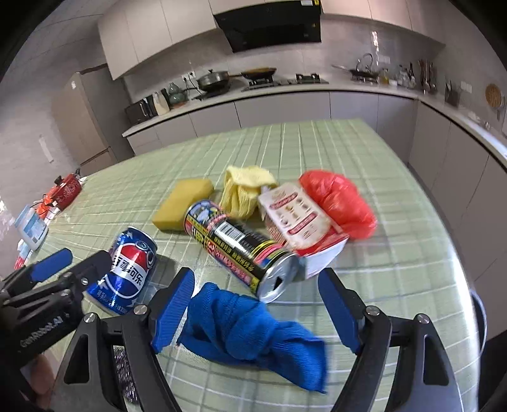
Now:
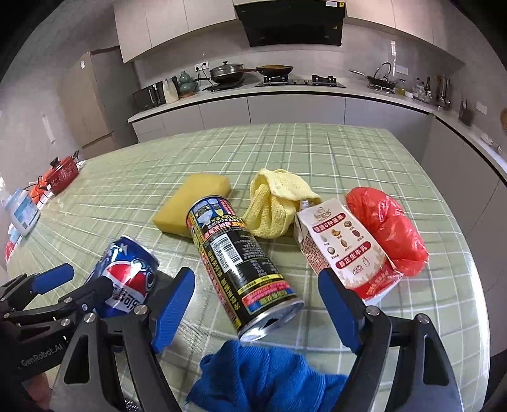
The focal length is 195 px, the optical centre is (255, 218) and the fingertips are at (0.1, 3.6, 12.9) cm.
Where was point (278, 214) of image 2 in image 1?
[243, 199]
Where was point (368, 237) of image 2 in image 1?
[315, 208]
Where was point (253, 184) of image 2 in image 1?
[225, 179]
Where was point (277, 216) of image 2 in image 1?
[242, 201]
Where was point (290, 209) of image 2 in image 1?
[253, 195]
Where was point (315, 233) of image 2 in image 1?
[272, 210]
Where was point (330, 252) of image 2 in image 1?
[283, 223]
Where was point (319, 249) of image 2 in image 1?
[274, 222]
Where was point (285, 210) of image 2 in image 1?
[248, 195]
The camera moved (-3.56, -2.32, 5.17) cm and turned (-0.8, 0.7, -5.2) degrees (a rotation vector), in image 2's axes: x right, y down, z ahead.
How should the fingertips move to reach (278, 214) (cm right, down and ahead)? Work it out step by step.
Same point in image 1: (243, 199)
Lens distortion: small
Without the rotation = (243, 199) rotated by (0.8, -0.7, 5.2) degrees = (242, 195)
Disparity in x = 242 - 278 = -36 px
Pixels from centre = 242 - 255 = -13 px
Depth = (focal length * move right - pixels from centre * move ahead) / disparity = (195 * (-3.56) - (-13) * 5.17) / (-36) = (-694.2 - (-67.21)) / (-36) = -626.99 / (-36) = 17.4 cm
Right of the camera = (x - centre x) * depth / focal length = (278 - 255) * 17.4 / 195 = 2.1 cm
Down from the camera = (y - centre y) * depth / focal length = (214 - 218) * 17.4 / 195 = -0.4 cm
Offset = (right, down, depth) - fingertips = (2.1, -0.4, 17.4) - (0.1, 3.6, 12.9) = (2.0, -4.0, 4.5) cm
Is that point where the fingertips would close? no
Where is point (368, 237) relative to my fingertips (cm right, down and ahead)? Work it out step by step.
Same point in image 1: (315, 208)
Lens distortion: too large to triangulate
Depth by eye ~ 14.6 cm
Right of the camera ~ 9.7 cm
Down from the camera ~ 1.7 cm
Offset = (right, down, depth) - fingertips = (9.7, 1.7, 14.6) - (0.1, 3.6, 12.9) = (9.6, -1.9, 1.7) cm
Is that point where the fingertips would close? no
